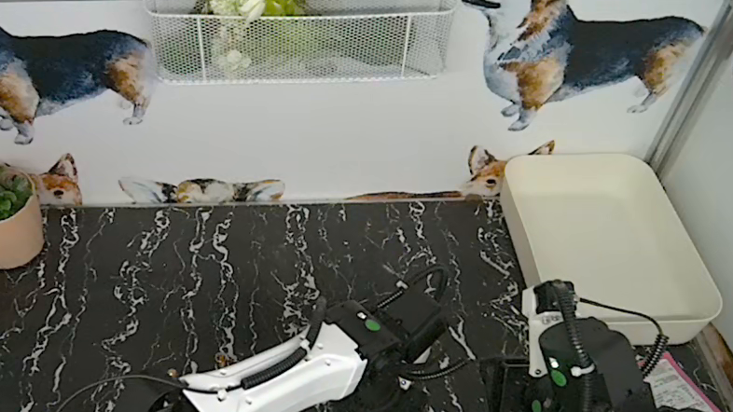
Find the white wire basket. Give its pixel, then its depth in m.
(392, 19), 0.855 m
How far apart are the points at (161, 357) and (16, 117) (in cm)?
45.9
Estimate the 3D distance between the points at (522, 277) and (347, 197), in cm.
34.6
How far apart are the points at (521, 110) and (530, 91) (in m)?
0.034
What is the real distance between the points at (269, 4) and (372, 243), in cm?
47.5
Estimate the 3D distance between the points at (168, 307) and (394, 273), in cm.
37.1
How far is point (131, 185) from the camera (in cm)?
125.2
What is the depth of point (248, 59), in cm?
90.8
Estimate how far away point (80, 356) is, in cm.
104.8
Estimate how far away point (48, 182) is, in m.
1.234
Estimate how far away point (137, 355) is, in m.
1.046
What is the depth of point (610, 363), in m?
0.549
